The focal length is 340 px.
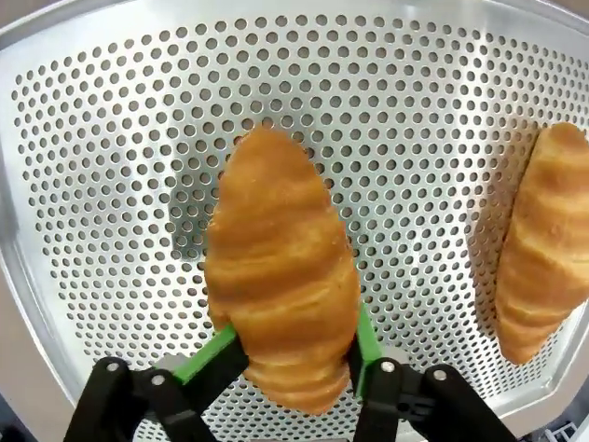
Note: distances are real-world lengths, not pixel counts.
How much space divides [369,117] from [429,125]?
2.8 cm

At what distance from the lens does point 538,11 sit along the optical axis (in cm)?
11.6

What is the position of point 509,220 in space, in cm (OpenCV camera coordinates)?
(11.8, -0.1, 16.1)

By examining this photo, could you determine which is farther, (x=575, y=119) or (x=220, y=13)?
(x=575, y=119)

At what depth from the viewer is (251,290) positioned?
0.370ft

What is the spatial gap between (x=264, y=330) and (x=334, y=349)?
27 mm

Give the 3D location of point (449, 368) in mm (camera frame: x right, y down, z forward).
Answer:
(50, 47, 93)

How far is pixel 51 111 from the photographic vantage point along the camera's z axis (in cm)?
12.4

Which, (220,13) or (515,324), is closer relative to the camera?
(220,13)

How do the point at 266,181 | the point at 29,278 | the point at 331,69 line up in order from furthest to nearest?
the point at 29,278, the point at 331,69, the point at 266,181

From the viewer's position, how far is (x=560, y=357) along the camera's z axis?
8.55 inches

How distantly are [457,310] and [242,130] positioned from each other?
154 millimetres

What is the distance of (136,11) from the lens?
0.367 feet

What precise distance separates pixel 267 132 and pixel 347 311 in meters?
0.07

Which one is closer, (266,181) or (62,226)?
(266,181)

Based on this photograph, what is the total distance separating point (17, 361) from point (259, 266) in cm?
22.8

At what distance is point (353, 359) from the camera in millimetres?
117

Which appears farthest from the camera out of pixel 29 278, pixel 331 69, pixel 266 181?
pixel 29 278

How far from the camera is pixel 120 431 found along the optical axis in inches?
3.02

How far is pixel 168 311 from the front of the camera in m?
0.16

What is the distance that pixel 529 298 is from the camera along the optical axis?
0.459 ft

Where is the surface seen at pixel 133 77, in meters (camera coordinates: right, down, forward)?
(-0.068, -0.061, 0.123)

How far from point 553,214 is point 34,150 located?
0.821ft
